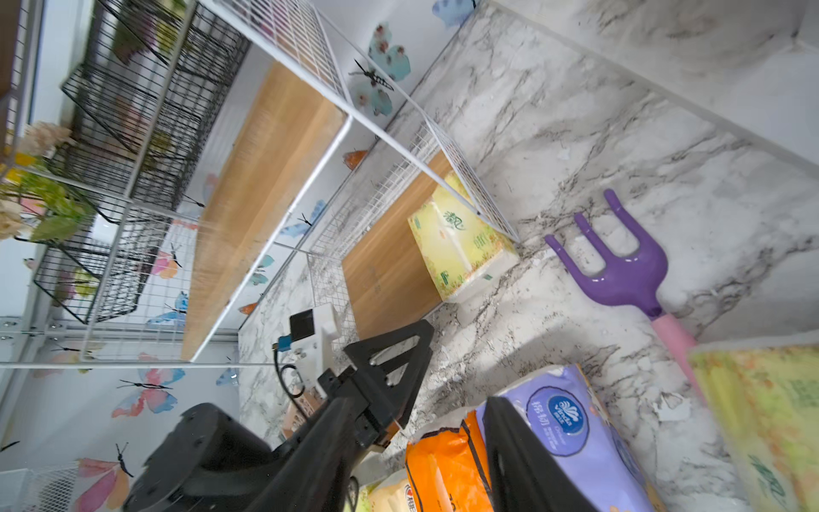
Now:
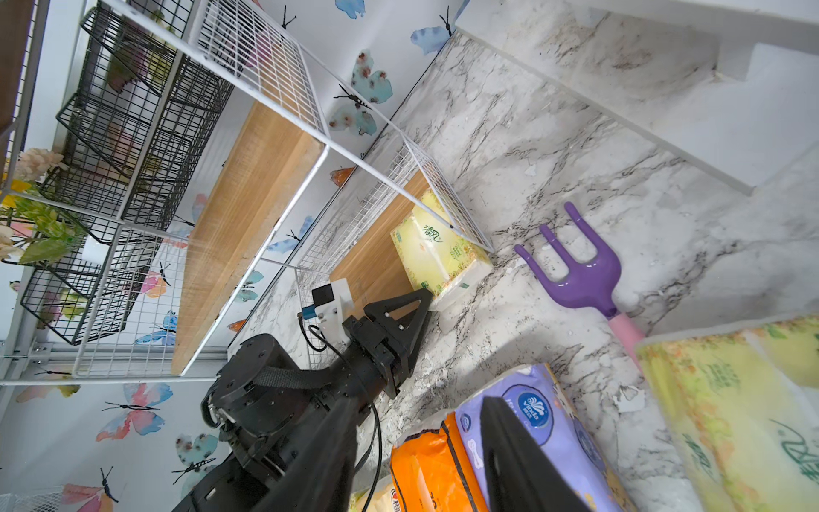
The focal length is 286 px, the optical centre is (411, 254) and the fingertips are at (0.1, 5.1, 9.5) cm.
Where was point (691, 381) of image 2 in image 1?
[767, 398]
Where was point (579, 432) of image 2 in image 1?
[616, 441]
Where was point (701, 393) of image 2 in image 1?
[780, 413]
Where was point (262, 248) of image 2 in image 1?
[275, 232]
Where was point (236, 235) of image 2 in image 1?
[248, 217]
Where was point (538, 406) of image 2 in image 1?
[571, 411]
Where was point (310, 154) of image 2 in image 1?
[331, 126]
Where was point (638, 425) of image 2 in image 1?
[681, 436]
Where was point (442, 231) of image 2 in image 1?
[466, 217]
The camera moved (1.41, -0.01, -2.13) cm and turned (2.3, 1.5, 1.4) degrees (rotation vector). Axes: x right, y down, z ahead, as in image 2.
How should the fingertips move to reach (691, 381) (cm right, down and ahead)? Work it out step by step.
In image 1: (767, 398)
Lens distortion: small
Without the rotation = (767, 398) rotated by (-2.3, -1.5, -1.4) degrees = (759, 399)
Disparity in x = 759 − 691 = 68 px
Pixels from centre = 759 − 411 = 348 px
Depth = (focal length × move right − pixels from centre × move ahead) ÷ disparity = (286 × 1.41 − 348 × (-2.13)) ÷ 68 = (403.26 − (-741.24)) ÷ 68 = 1144.5 ÷ 68 = 16.8 cm
Right of the camera ≈ 16.5 cm
Down from the camera ≈ 7.0 cm
Offset = (right, down, depth) − fingertips = (16.5, 7.0, 16.8) − (0.1, 5.1, 9.5) = (16.4, 1.9, 7.3) cm
Between the fingers? no
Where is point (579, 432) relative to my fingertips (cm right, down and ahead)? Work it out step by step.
In image 1: (616, 441)
Lens distortion: small
Without the rotation = (616, 441) rotated by (-2.3, -1.5, -1.4) degrees = (615, 449)
Disparity in x = 615 − 579 = 36 px
Pixels from centre = 615 − 411 = 204 px
Depth = (focal length × move right − pixels from centre × move ahead) ÷ disparity = (286 × 1.41 − 204 × (-2.13)) ÷ 36 = (403.26 − (-434.52)) ÷ 36 = 837.78 ÷ 36 = 23.3 cm
Right of the camera ≈ 13.7 cm
Down from the camera ≈ 13.5 cm
Offset = (right, down, depth) − fingertips = (13.7, 13.5, 23.3) − (0.1, 5.1, 9.5) = (13.6, 8.4, 13.8) cm
Between the fingers? no
